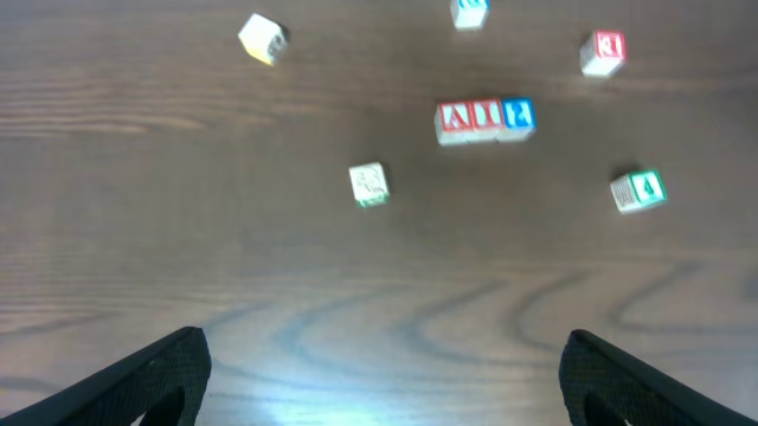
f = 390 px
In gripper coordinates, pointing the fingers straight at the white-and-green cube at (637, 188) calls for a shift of 9.3 inches right and 2.5 inches down.
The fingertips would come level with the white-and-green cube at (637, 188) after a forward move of 10.2 inches.
